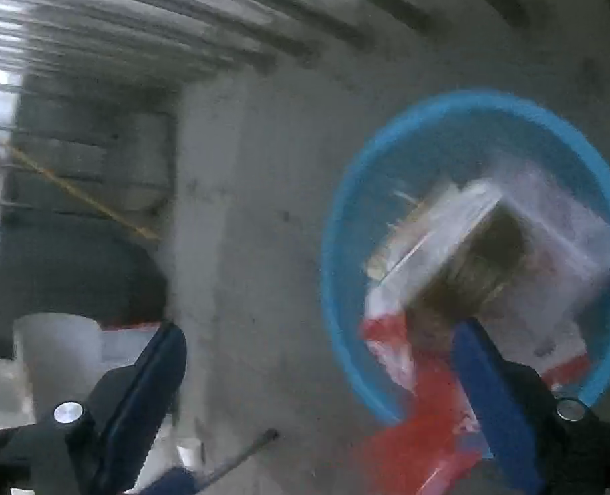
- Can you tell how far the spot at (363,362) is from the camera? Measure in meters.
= 0.306
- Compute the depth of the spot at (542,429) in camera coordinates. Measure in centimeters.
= 6.7
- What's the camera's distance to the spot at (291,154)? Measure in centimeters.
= 74.6
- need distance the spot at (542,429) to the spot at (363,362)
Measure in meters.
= 0.244
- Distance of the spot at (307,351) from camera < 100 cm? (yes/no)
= yes
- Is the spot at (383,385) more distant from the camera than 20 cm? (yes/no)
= yes
